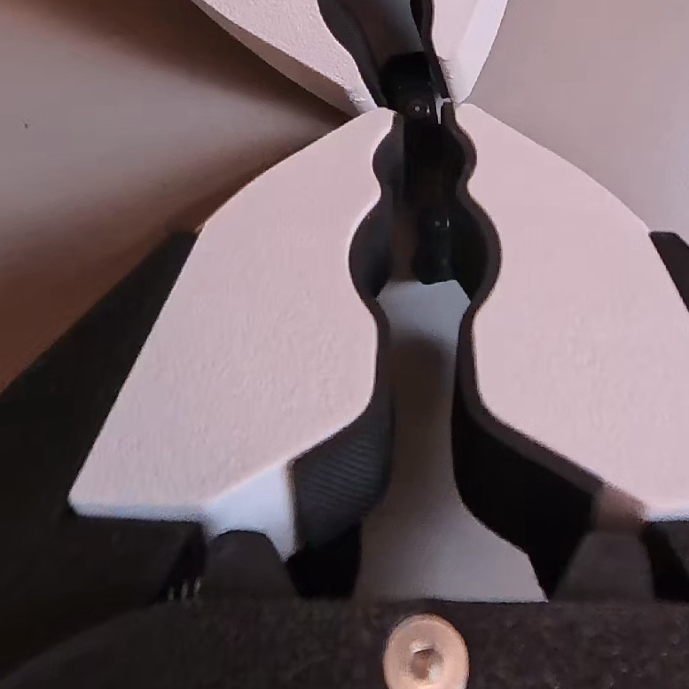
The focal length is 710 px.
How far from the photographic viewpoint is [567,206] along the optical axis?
9.6 cm

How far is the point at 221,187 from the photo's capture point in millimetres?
159

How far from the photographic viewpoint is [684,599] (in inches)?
2.50

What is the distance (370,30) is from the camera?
14.9cm

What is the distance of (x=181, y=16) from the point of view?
6.04 inches

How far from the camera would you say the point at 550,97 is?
148 millimetres

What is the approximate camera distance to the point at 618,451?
0.070 metres
